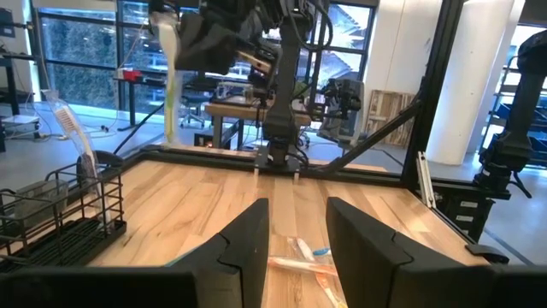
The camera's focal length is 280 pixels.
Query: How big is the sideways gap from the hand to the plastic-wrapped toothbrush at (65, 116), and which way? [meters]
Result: Just about 0.268 m to the left.
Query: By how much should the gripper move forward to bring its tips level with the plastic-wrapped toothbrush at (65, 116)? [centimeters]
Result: Close to 23.4 cm.
